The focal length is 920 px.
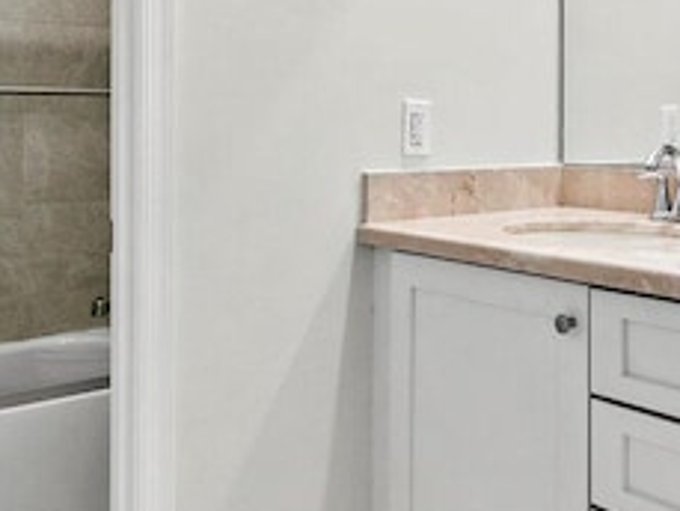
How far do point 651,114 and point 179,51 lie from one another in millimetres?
988

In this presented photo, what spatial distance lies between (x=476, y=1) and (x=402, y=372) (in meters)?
0.77

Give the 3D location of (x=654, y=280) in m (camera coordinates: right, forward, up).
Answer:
(0.41, 1.17, -0.03)

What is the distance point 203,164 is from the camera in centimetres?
158

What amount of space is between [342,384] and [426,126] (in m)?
0.51

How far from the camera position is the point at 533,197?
1.99 metres

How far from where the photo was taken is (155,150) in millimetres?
1521

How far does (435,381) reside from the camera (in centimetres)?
163

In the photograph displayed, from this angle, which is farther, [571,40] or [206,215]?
[571,40]

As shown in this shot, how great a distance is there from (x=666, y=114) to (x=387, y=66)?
0.62 meters

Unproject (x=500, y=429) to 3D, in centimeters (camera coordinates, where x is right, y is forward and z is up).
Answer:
(26, 148, -27)

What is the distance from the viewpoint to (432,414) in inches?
64.7

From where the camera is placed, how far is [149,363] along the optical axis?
1.56m

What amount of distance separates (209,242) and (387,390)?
17.3 inches

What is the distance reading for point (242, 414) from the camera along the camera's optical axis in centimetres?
167

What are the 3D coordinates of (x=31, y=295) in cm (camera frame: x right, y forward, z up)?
(-91, 307, -10)

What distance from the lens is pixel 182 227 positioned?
5.14 ft

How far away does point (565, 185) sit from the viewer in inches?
79.4

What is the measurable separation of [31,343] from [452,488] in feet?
6.08
